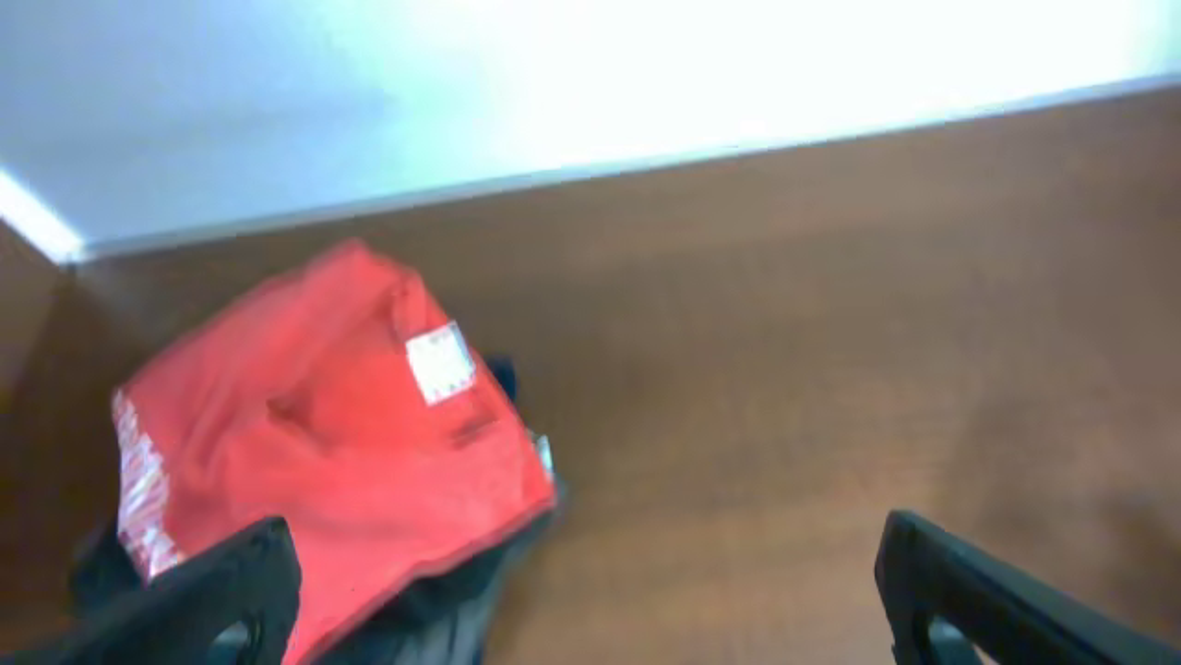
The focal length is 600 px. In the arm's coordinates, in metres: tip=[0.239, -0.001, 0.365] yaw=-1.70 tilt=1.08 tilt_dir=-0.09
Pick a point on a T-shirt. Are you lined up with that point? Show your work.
T-shirt: pixel (316, 444)
Going straight down, the gripper lands: below the picture
Error right in the picture ≈ -0.165 m
Error up in the picture ≈ 0.113 m
Picture right, in the arm's axes = (cos(yaw), sin(yaw)) = (cos(-1.70), sin(-1.70)) = (-0.129, -0.992)
Picture up, in the arm's axes = (-sin(yaw), cos(yaw)) = (0.992, -0.129)
Move = error right · picture right + error up · picture up = -0.165 · (-0.129, -0.992) + 0.113 · (0.992, -0.129) = (0.133, 0.149) m
Goal = tip + move = (0.239, -0.001) + (0.133, 0.149) = (0.372, 0.148) m
Length of the move = √(0.133² + 0.149²) = 0.200 m
Lined up (within 0.02 m)? 0.200 ≥ 0.02, so no
